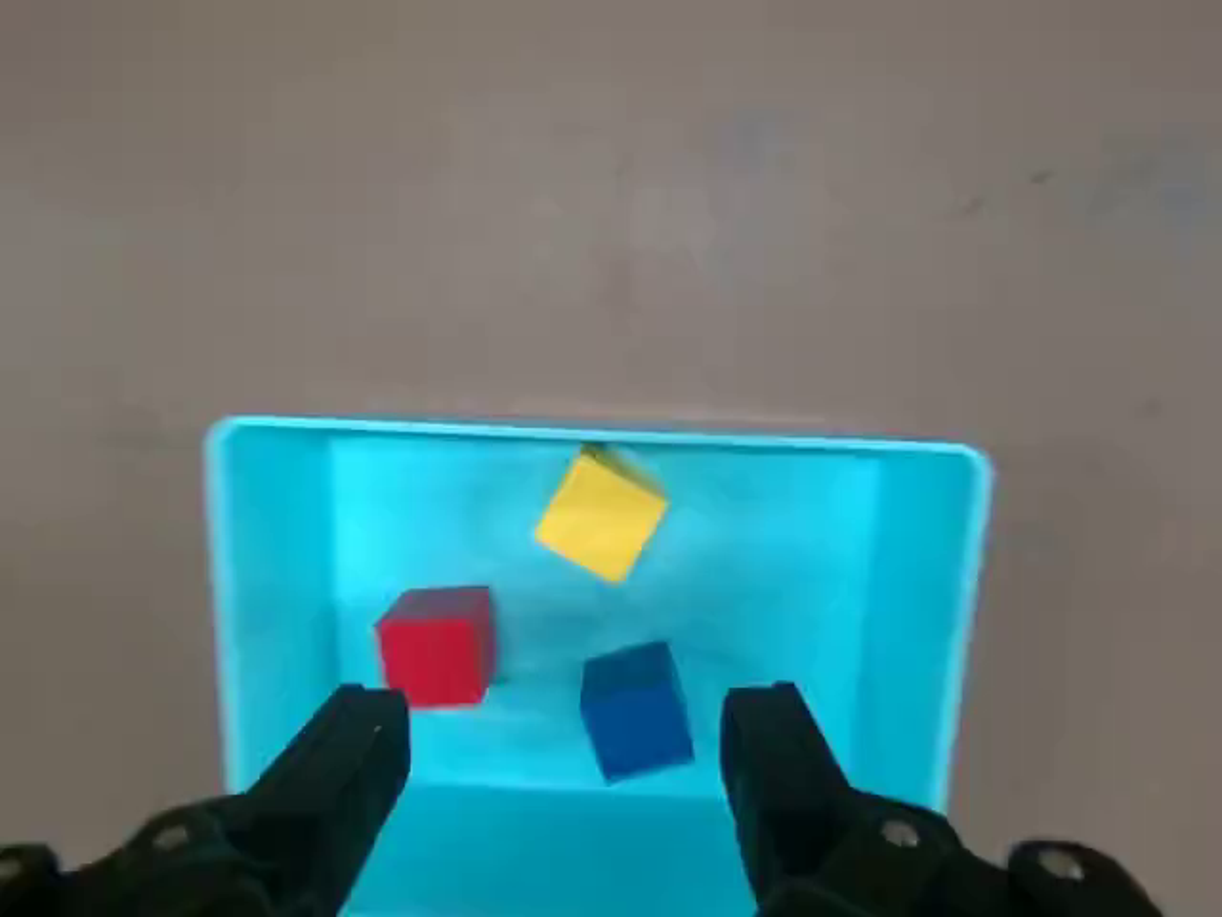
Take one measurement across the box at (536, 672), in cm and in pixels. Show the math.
Real size ≈ 31.9 cm
Opposite edges: (217, 663), (962, 686)
Size in pixels = √((962 − 217)² + (686 − 663)²) = 745 px
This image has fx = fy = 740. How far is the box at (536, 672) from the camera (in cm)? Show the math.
Distance = focal length × real size / size in pixels = 740 × 31.9 / 745 = 31.7 cm
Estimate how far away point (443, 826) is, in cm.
40.6
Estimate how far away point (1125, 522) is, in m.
0.395
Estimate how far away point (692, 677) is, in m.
0.414
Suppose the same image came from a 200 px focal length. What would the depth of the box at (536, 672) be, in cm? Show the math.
Distance = focal length × real size / size in pixels = 200 × 31.9 / 745 = 8.6 cm
